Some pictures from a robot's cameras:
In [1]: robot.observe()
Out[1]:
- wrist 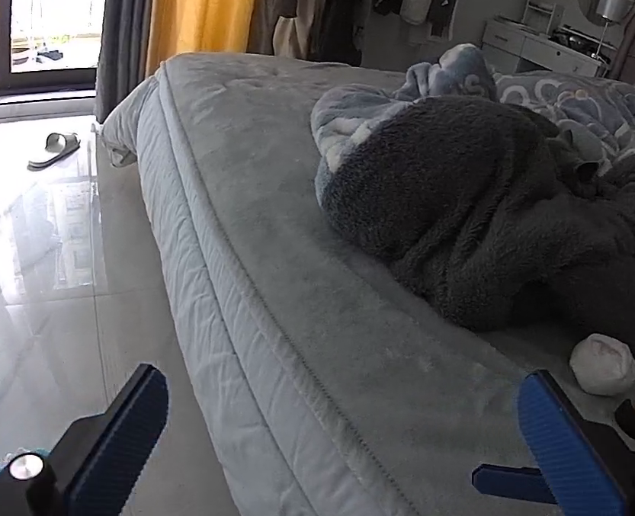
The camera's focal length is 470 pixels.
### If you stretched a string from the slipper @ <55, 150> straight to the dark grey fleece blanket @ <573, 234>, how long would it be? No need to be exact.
160 centimetres

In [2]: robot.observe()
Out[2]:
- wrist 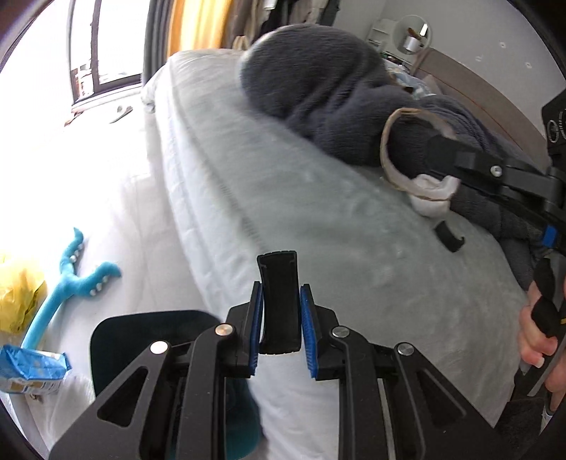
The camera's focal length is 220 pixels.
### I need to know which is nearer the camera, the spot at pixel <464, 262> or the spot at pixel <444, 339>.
the spot at pixel <444, 339>

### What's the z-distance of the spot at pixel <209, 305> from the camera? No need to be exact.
26 centimetres

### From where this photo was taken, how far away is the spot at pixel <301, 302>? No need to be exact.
10 centimetres

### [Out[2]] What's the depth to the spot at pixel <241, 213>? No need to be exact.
18 centimetres

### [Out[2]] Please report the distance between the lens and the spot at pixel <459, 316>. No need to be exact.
15 centimetres

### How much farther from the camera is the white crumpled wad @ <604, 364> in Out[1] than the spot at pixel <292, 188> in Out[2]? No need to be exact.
14 centimetres

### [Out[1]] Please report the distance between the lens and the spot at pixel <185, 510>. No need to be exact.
61 centimetres

